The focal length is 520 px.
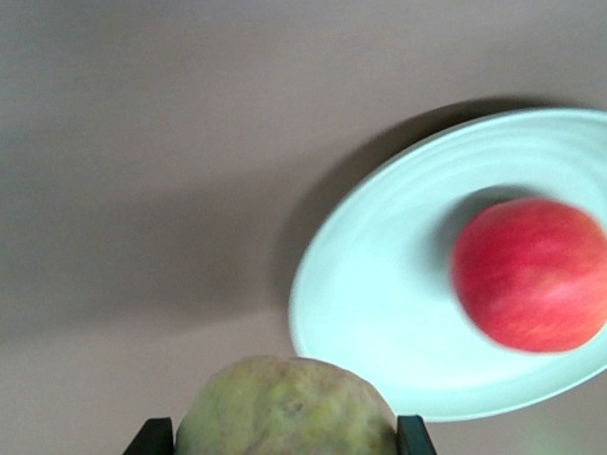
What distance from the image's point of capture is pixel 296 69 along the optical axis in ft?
0.739

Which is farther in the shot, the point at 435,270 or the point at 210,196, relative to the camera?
the point at 435,270

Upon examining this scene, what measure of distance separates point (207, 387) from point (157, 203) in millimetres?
113

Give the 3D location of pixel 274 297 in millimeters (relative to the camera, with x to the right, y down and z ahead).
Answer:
(-17, 41, 304)

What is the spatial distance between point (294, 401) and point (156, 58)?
15.0 centimetres

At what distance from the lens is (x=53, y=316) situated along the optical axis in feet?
0.986

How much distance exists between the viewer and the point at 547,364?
339mm

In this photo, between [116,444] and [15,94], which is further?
[116,444]

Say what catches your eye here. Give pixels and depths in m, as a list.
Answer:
- pale green plate (369, 313): 0.305 m
- round red fruit (537, 273): 0.222 m
- round yellowish fruit (285, 454): 0.143 m

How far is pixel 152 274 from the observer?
287 mm

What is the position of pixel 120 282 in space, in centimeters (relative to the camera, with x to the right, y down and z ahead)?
(-10.1, 3.1, 28.9)

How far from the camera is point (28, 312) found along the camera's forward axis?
29.7 centimetres

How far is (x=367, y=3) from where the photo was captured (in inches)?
8.32

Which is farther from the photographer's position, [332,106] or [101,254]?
[101,254]

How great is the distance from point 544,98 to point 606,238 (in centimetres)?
7.0

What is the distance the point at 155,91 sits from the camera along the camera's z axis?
227 mm

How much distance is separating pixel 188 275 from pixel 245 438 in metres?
0.151

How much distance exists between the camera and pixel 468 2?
21.3 centimetres
